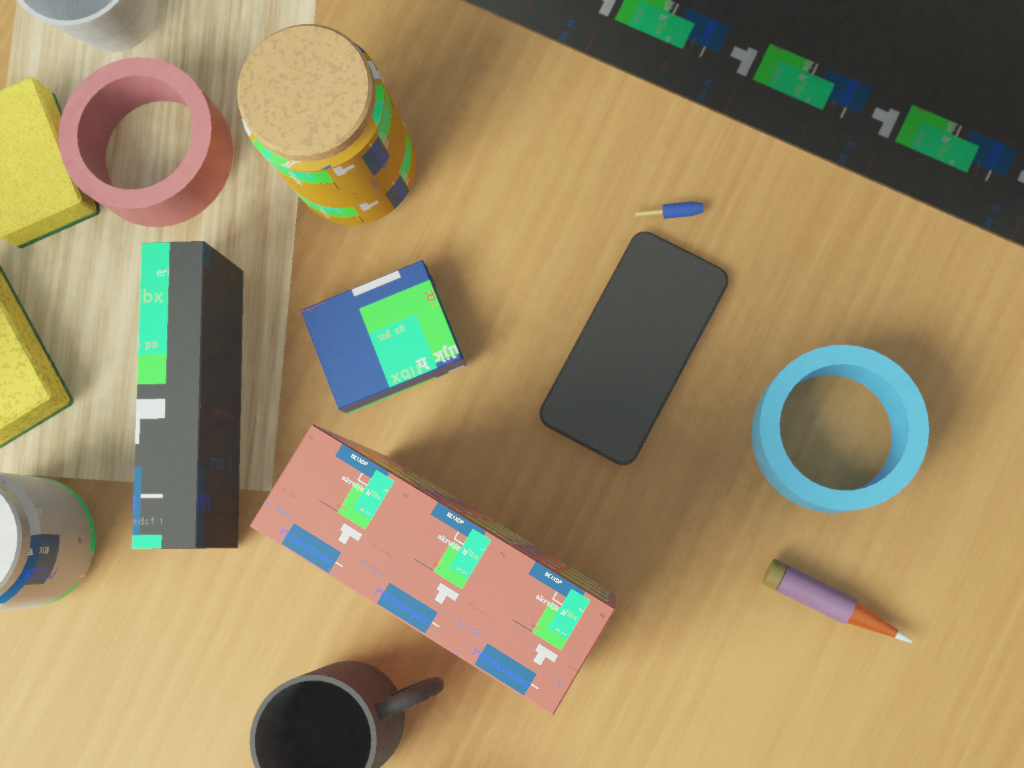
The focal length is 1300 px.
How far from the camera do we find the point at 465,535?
624 millimetres

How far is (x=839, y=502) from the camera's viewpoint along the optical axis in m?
0.768

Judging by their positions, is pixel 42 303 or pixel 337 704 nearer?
pixel 337 704

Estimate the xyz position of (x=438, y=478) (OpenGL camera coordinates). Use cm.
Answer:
(-4.7, -6.1, -83.7)

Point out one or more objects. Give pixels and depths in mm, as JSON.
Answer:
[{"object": "mug", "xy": [335, 718], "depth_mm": 818}, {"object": "box", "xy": [383, 337], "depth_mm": 821}]

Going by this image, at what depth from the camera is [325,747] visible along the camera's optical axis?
0.816 m

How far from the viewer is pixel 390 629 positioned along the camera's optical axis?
2.712ft

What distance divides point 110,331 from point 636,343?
1.149 feet

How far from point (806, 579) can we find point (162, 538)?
0.388m

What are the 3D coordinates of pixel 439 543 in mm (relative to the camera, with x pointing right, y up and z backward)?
(-35, -77, -625)

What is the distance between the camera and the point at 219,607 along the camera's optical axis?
0.837 m

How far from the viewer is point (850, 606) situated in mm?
789

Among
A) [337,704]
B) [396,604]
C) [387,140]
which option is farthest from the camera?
[337,704]

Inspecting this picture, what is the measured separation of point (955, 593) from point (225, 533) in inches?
17.94

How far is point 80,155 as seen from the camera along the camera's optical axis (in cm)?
83.3

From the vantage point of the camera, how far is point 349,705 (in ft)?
2.685

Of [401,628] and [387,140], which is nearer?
[387,140]

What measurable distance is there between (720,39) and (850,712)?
38.92 inches
